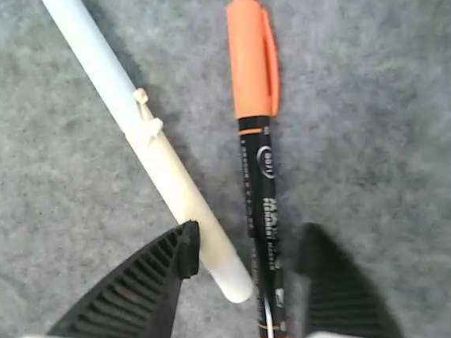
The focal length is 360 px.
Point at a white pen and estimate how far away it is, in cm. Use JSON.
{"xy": [137, 122], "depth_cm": 12.5}
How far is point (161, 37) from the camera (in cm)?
13.4
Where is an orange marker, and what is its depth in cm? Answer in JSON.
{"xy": [256, 142], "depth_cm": 12.1}
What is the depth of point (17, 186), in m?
0.138
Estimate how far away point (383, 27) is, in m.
0.127
